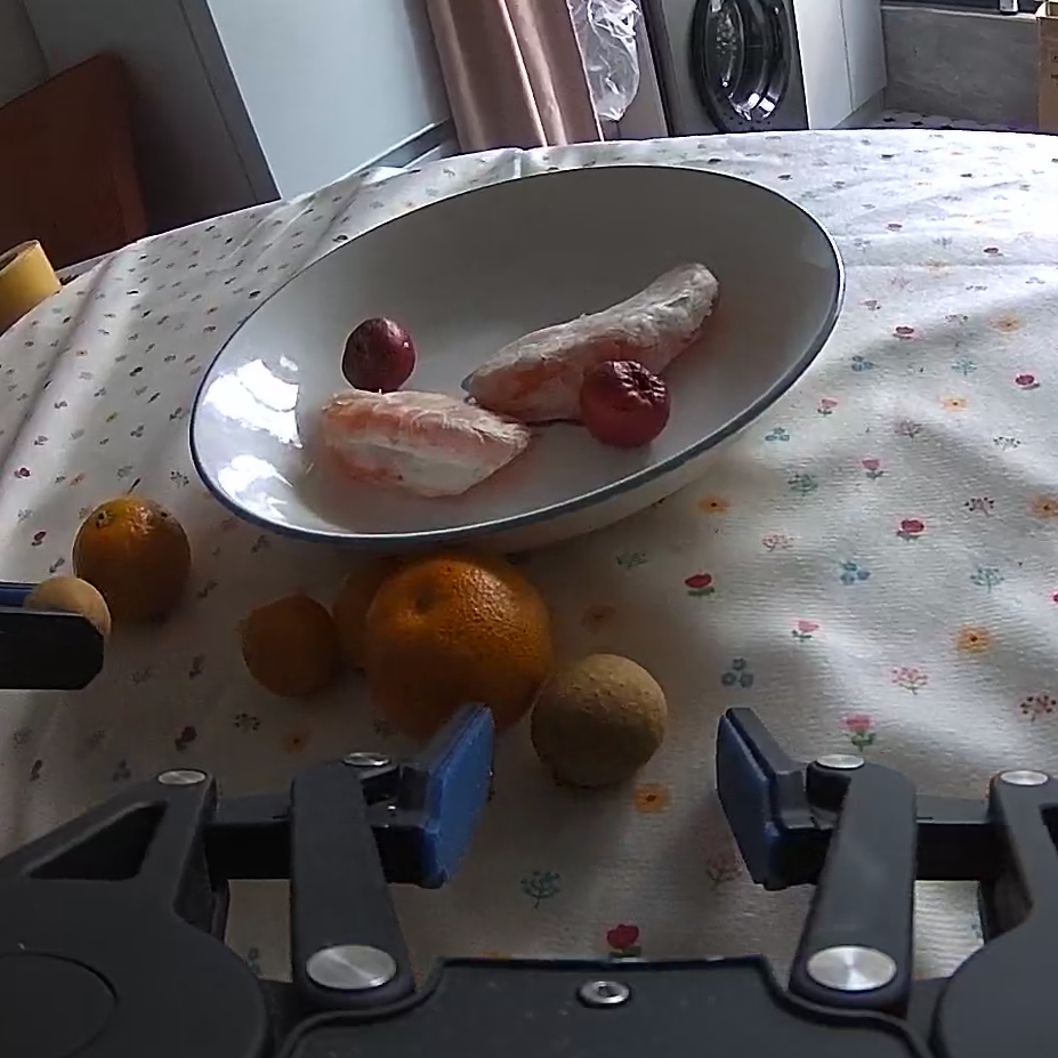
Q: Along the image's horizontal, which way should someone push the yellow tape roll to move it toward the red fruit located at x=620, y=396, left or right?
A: right
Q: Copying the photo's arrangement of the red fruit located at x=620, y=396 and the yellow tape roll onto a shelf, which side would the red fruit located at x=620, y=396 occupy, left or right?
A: right
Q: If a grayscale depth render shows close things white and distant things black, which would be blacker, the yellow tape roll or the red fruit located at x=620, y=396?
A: the yellow tape roll
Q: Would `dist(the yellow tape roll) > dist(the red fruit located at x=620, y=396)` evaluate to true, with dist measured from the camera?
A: yes
